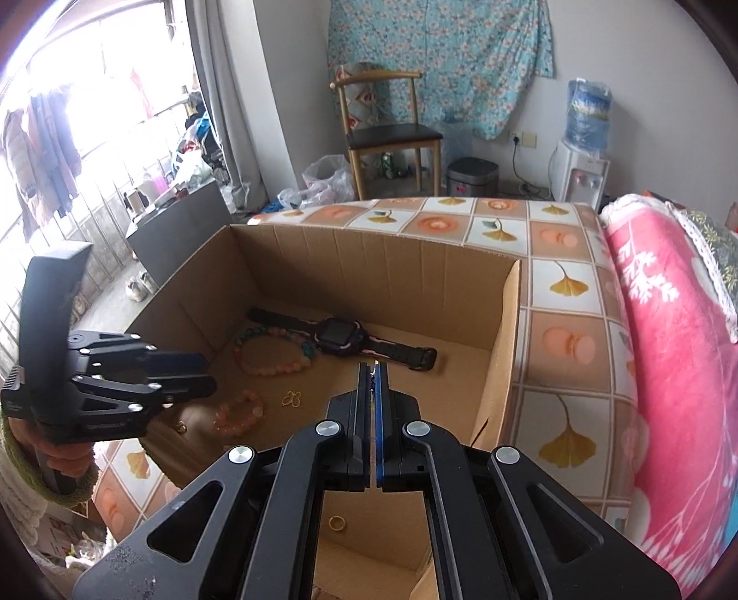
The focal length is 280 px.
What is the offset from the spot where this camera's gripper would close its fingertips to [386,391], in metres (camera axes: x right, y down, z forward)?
(0.002, -0.005, -0.032)

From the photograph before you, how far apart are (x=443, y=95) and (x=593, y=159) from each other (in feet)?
2.905

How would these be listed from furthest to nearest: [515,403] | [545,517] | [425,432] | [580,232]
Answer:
[580,232] → [515,403] → [425,432] → [545,517]

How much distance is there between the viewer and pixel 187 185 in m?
1.068

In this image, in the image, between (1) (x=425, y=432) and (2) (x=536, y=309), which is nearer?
(1) (x=425, y=432)

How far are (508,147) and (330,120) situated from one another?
1103 mm

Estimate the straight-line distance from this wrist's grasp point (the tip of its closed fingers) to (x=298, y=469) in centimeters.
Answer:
7.2

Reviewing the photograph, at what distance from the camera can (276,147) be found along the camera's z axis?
4.329ft

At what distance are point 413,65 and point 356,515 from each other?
1.822 m

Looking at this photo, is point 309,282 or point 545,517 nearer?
point 545,517

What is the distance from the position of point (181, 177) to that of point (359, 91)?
1057mm

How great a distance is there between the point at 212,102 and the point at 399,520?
1767 millimetres

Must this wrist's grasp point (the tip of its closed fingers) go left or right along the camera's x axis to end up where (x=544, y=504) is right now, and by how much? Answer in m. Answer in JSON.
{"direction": "right", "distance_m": 0.040}

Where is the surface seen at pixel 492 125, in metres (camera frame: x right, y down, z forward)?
(0.637, -0.978, 1.246)

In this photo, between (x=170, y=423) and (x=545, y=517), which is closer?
(x=545, y=517)

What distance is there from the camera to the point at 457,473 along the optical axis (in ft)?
0.196

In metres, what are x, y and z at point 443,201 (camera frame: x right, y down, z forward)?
(0.118, -0.179, 0.470)

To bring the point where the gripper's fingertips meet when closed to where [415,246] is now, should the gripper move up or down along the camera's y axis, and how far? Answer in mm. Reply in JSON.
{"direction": "up", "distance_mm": 79}

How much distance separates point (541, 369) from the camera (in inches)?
8.93

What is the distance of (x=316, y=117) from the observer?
140.9 centimetres

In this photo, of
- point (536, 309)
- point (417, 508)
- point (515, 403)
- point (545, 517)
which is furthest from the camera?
point (536, 309)

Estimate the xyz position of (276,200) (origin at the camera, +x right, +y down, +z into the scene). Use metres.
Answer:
(-0.615, -0.629, 1.580)

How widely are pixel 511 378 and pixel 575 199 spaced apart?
1.587 metres

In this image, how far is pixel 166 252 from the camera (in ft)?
3.579

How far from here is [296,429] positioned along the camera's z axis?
0.731 ft

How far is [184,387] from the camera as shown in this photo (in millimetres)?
151

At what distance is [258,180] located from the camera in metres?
1.500
